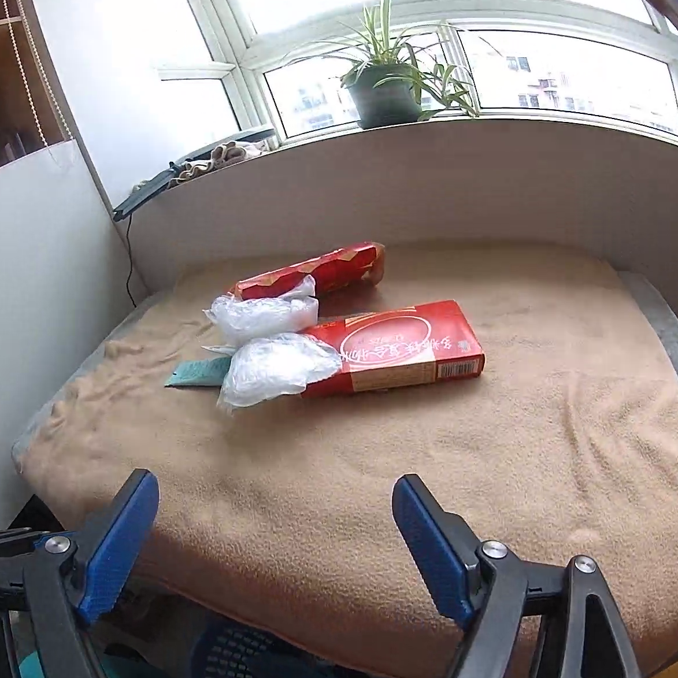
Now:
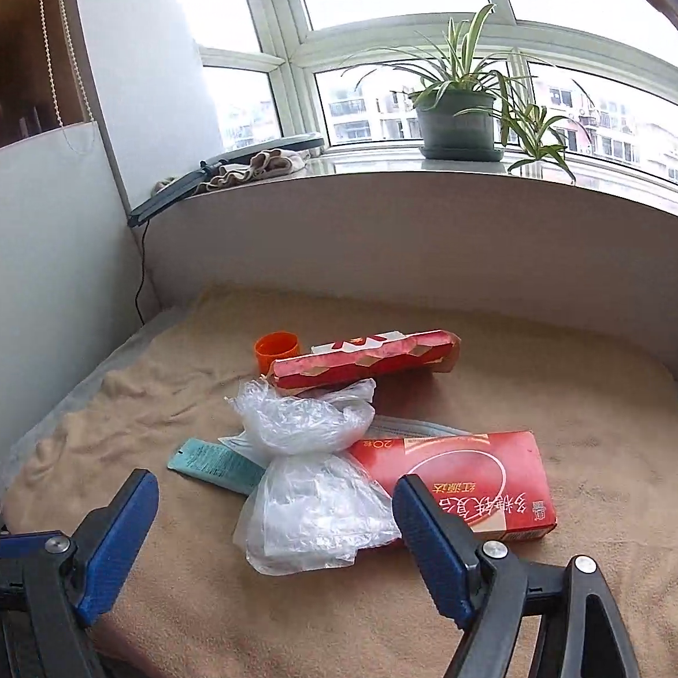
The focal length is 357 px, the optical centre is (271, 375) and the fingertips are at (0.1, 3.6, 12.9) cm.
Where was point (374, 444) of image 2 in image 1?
[321, 326]
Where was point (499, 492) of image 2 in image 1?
[426, 337]
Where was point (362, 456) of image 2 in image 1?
[311, 332]
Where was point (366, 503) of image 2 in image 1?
[311, 351]
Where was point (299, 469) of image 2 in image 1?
[260, 341]
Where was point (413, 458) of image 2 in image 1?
[352, 328]
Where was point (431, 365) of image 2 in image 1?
[366, 273]
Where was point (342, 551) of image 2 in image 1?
[295, 380]
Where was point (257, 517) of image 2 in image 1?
[230, 375]
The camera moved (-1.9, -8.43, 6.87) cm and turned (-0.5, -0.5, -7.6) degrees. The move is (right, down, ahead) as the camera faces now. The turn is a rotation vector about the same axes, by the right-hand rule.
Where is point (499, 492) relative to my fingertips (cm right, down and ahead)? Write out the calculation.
Match in image 1: (426, 337)
Lens distortion: too large to triangulate
Depth by eye ≈ 17.5 cm
Right of the camera ≈ 13.8 cm
Down from the camera ≈ 7.1 cm
Offset = (right, down, depth) − fingertips = (13.8, 7.1, 17.5) − (0.1, 3.6, 12.9) = (13.7, 3.5, 4.6) cm
Between the fingers? no
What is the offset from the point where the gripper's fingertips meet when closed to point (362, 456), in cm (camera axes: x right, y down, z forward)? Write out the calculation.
Match in image 1: (311, 332)
Lens distortion: small
Corrected for the turn = (311, 332) rotated by (0.5, 0.5, 7.6) degrees = (320, 335)
Shift in y = 335 − 456 = -121 px
Pixels from centre = 335 − 375 = -40 px
Depth = (focal length × move down − pixels from centre × move ahead) ÷ shift = (357 × (-8.43) − (-40) × 6.87) ÷ (-121) = (-3009.51 − (-274.8)) ÷ (-121) = -2734.71 ÷ (-121) = 22.6 cm
Right of the camera ≈ 6.0 cm
Down from the camera ≈ 5.3 cm
Offset = (right, down, depth) − fingertips = (6.0, 5.3, 22.6) − (0.1, 3.6, 12.9) = (5.9, 1.7, 9.7) cm
Between the fingers? no
